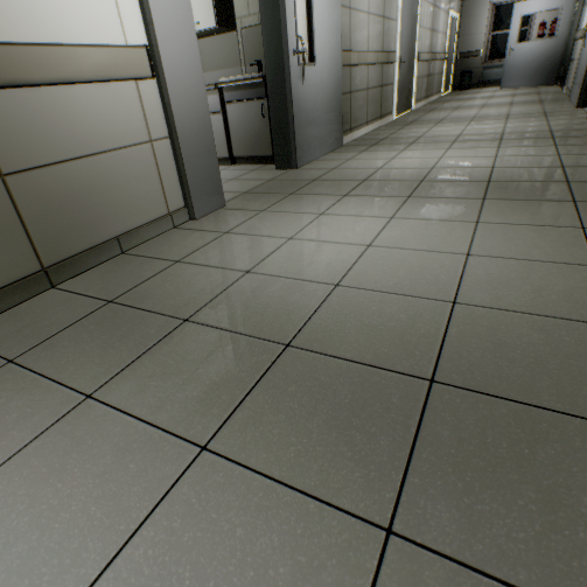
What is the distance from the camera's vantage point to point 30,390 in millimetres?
1260

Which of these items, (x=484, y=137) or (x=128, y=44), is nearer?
(x=128, y=44)

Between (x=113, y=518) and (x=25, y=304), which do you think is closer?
(x=113, y=518)

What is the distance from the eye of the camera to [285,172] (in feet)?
13.9

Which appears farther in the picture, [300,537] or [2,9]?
[2,9]

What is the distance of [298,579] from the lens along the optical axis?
0.72m

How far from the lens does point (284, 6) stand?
357 centimetres

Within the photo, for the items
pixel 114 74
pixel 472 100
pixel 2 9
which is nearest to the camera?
pixel 2 9

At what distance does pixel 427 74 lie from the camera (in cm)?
1008

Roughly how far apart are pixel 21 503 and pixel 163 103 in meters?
2.46

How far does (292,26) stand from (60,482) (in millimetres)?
4217

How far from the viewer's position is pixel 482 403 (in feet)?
3.55

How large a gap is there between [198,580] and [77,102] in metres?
2.31

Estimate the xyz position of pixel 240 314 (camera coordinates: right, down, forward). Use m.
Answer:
(-0.23, 0.09, 1.61)

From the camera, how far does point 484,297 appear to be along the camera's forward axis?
1.58m

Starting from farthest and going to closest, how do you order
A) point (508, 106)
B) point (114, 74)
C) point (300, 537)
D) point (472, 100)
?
point (472, 100) > point (508, 106) > point (114, 74) > point (300, 537)

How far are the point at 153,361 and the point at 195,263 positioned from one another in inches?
35.5

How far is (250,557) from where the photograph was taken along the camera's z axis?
75 centimetres

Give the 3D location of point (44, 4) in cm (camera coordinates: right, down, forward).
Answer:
(-124, -143, 181)

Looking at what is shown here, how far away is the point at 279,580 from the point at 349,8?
6.17 meters

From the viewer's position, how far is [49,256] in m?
1.99

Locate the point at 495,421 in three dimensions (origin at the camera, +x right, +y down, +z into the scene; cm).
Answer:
(53, 34, 102)

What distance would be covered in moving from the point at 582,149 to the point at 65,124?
4.34 meters
